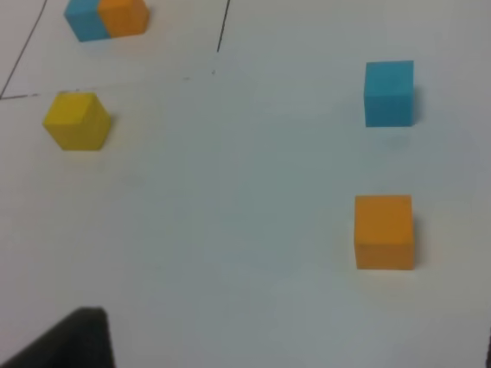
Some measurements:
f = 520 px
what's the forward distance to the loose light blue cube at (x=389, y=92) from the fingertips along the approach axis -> The loose light blue cube at (x=389, y=92): 13.2 in.
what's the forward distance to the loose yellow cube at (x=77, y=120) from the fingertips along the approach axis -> The loose yellow cube at (x=77, y=120): 14.9 in.
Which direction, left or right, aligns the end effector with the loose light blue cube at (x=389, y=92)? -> My answer: right.
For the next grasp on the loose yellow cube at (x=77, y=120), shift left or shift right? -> Left, that's it.
